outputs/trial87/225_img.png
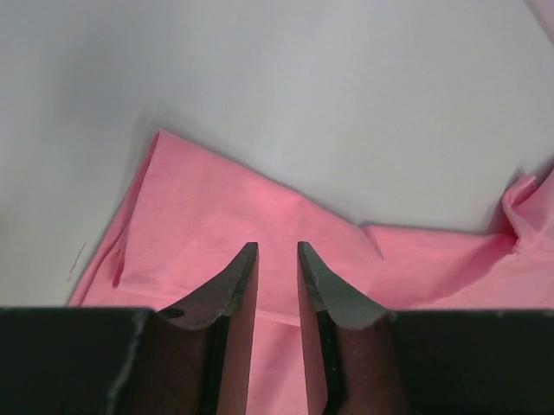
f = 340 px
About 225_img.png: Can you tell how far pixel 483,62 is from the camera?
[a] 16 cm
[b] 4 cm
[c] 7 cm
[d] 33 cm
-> [d]
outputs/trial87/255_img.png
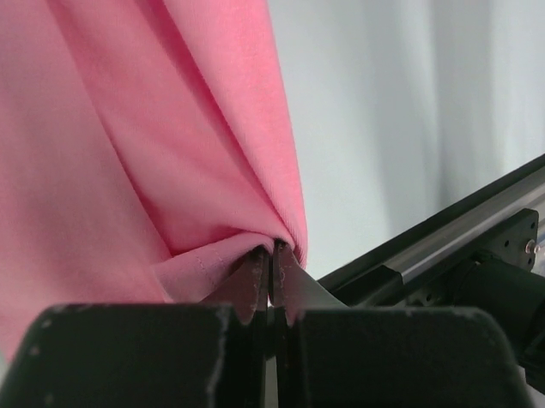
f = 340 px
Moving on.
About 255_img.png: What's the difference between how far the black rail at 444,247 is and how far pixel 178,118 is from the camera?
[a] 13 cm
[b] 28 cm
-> [a]
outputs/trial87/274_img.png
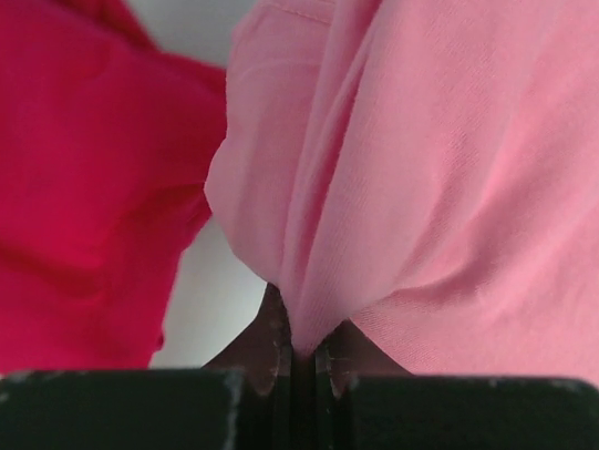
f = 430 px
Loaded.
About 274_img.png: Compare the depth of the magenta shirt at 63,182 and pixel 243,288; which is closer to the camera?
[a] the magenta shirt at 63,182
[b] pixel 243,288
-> [a]
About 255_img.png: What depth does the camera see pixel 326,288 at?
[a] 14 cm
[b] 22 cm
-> [b]
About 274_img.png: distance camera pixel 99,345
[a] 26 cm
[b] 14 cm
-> [a]
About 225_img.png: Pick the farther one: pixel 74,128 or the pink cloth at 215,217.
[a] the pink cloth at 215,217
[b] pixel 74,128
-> [a]
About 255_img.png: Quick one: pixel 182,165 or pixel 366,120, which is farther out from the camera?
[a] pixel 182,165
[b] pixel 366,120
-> [b]
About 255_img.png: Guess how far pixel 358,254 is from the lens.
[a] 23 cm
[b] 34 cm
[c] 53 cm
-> [a]
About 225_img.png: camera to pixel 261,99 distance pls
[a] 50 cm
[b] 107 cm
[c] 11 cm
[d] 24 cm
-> [d]
